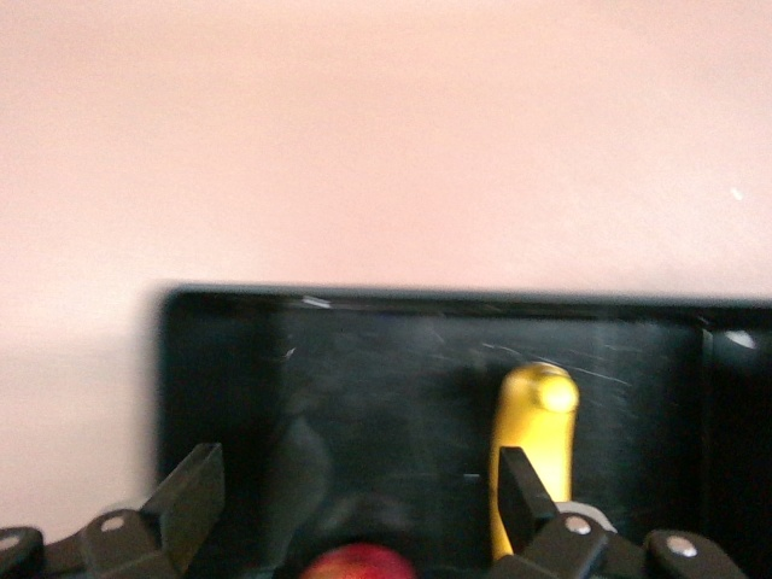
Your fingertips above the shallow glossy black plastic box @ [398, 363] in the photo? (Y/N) N
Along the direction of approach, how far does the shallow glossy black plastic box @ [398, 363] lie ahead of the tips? ~130mm
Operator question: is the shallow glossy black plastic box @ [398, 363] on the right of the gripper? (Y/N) Y
